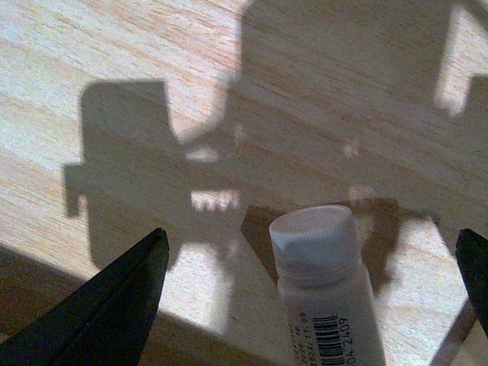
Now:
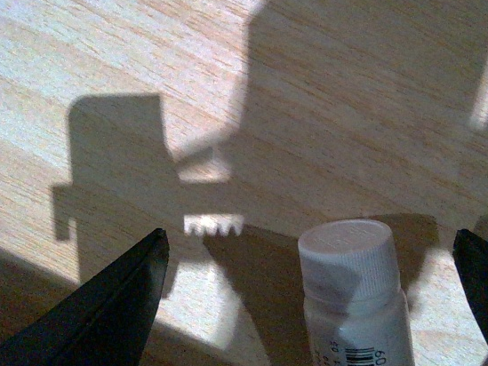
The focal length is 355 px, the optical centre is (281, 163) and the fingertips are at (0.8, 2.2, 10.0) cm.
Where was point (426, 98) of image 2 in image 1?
[380, 93]
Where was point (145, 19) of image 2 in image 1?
[124, 34]
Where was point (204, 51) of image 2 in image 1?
[180, 60]
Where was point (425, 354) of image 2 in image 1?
[395, 328]
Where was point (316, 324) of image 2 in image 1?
[288, 299]
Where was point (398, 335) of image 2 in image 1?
[361, 305]
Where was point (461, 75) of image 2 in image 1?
[412, 71]
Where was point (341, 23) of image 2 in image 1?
[301, 30]
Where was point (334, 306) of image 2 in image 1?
[302, 281]
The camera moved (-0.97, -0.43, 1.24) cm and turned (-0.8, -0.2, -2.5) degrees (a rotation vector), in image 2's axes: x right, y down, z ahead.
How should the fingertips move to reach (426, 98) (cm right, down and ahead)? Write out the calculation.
Same point in image 1: (380, 93)
Lens distortion: small
Without the rotation = (380, 93) rotated by (0.8, 0.2, 2.5) degrees = (385, 92)
Shift in x = 385 - 426 = -41 px
Pixels from centre = 385 - 281 = 104 px
Depth = (focal length * move right - pixels from centre * move ahead) / shift = (355 * (-0.97) - 104 * 1.24) / (-41) = (-344.35 - 128.96) / (-41) = -473.31 / (-41) = 11.5 cm
Right of the camera = (x - centre x) * depth / focal length = (426 - 281) * 11.5 / 355 = 4.7 cm
Down from the camera = (y - centre y) * depth / focal length = (98 - 163) * 11.5 / 355 = -2.1 cm
From the fingertips = (right, down, depth) - fingertips = (4.7, -2.1, 11.5) - (0.8, 2.2, 10.0) = (3.9, -4.3, 1.5) cm
Would the fingertips close on that exact spot? no
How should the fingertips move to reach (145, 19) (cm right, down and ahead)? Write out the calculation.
Same point in image 1: (124, 34)
Lens distortion: small
Without the rotation = (124, 34) rotated by (0.8, 0.2, 2.5) degrees = (131, 22)
Shift in x = 131 - 145 = -14 px
Pixels from centre = 131 - 281 = -150 px
Depth = (focal length * move right - pixels from centre * move ahead) / shift = (355 * (-0.97) - (-150) * 1.24) / (-14) = (-344.35 - (-186)) / (-14) = -158.35 / (-14) = 11.3 cm
Right of the camera = (x - centre x) * depth / focal length = (145 - 281) * 11.3 / 355 = -4.3 cm
Down from the camera = (y - centre y) * depth / focal length = (19 - 163) * 11.3 / 355 = -4.6 cm
From the fingertips = (right, down, depth) - fingertips = (-4.3, -4.6, 11.3) - (0.8, 2.2, 10.0) = (-5.1, -6.8, 1.3) cm
Would the fingertips close on that exact spot? no
